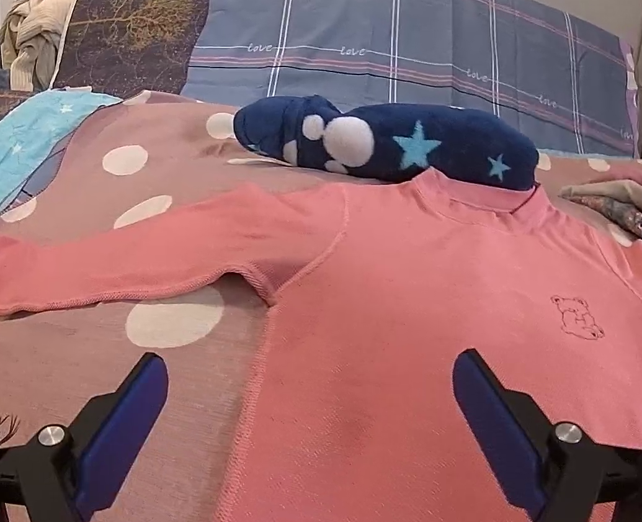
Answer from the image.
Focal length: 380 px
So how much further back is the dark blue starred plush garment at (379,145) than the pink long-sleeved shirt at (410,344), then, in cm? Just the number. 17.0
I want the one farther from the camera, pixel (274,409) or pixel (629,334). pixel (629,334)
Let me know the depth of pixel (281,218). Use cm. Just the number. 33.5
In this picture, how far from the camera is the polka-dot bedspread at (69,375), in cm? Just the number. 19.3
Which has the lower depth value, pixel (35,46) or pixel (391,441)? pixel (391,441)
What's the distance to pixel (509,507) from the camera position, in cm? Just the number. 14.7
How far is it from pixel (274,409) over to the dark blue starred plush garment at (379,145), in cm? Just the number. 31.2
